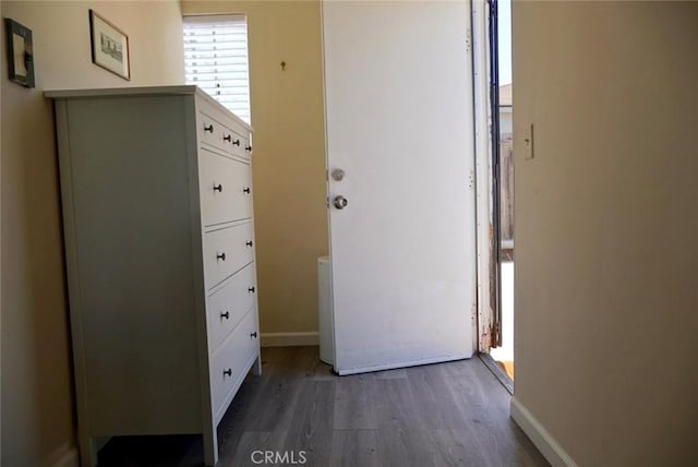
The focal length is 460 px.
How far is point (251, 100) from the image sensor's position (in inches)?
111

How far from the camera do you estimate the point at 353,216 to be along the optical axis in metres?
2.35

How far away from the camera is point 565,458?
1.44 meters

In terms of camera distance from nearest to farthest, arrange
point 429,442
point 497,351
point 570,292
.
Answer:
1. point 570,292
2. point 429,442
3. point 497,351

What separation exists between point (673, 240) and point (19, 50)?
1763 millimetres

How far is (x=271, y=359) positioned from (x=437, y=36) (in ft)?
6.61

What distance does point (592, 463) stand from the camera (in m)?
1.29

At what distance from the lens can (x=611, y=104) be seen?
1.13 metres

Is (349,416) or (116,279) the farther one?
(349,416)

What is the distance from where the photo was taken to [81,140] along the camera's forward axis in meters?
1.52

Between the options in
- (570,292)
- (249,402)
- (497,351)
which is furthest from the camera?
(497,351)

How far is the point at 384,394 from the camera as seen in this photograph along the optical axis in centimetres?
213

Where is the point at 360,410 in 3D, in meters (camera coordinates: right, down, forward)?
(0.05, 0.77, 1.98)

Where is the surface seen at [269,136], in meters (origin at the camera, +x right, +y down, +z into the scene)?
(-0.49, -0.60, 2.82)

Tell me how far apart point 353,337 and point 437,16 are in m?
1.72

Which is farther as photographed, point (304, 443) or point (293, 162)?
point (293, 162)

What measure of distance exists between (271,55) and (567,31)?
6.21ft

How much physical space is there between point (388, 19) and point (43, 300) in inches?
77.0

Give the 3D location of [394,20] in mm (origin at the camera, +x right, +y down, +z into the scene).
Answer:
(230, -1085, 2324)

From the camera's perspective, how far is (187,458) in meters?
1.65

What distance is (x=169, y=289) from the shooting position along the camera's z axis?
1.57 m

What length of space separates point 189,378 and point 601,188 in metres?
1.42
